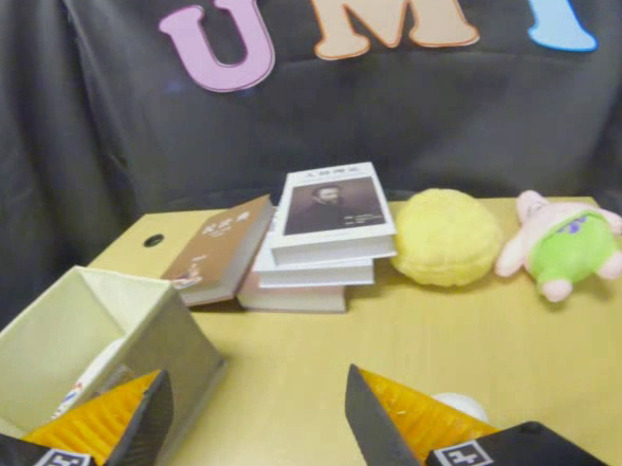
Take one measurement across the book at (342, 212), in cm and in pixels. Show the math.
Real span ≈ 16.4 cm
Edge pixels: (276, 218), (388, 208)
Span in the image = √((388 - 276)² + (218 - 208)²) = 112 px
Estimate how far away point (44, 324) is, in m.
0.386
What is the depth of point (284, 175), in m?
0.931
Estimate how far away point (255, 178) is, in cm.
96.9
